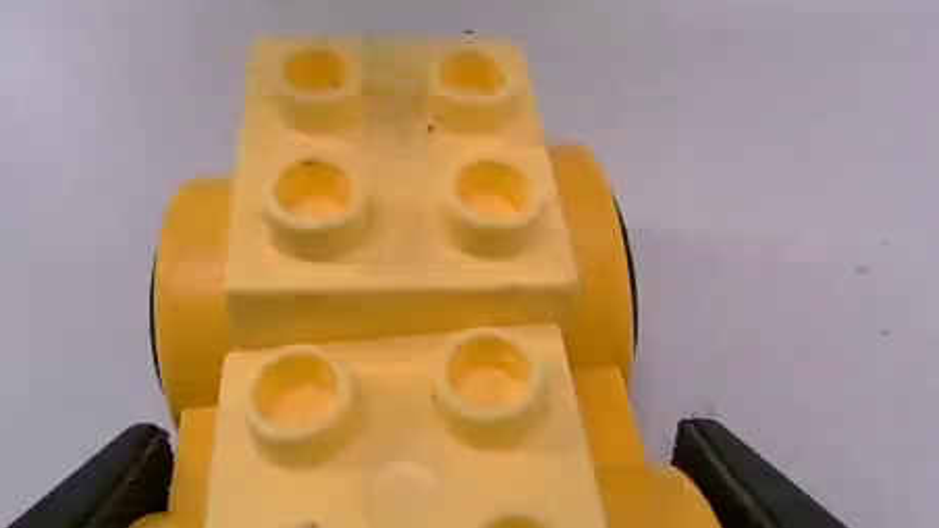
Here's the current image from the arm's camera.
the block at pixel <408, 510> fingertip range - 2.8 cm
